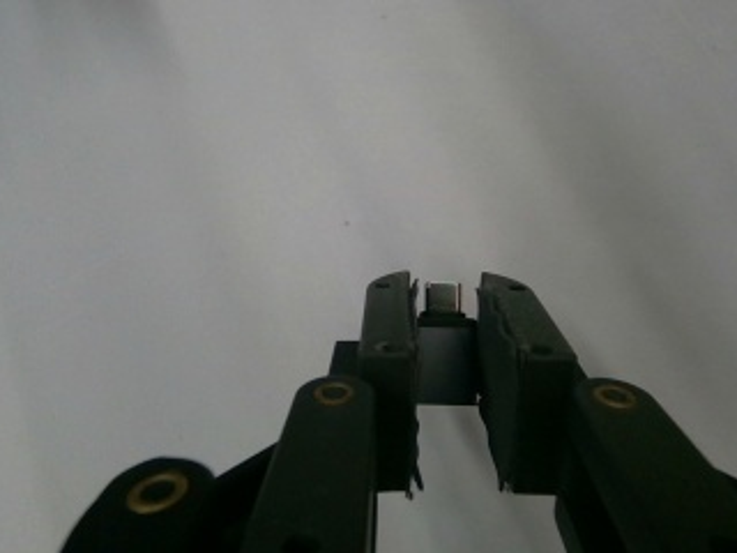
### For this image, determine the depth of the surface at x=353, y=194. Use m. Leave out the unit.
0.151

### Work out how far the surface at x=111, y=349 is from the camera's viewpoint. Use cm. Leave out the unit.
14.9

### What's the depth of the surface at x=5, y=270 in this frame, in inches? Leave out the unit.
6.3

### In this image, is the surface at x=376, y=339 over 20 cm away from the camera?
no

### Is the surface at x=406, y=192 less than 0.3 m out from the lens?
yes

